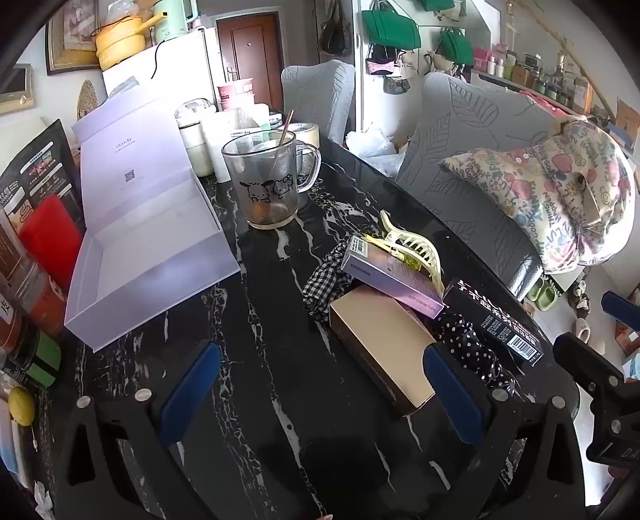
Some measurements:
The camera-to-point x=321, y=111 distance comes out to 59.0 centimeters.
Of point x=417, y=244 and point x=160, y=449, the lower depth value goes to point x=160, y=449.
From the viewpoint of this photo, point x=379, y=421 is 15.4 centimeters away.
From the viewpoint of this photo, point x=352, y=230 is 29.6 centimeters away.
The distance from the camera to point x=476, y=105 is 33.7 centimeters.
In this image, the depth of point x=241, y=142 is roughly 26.5 centimeters.
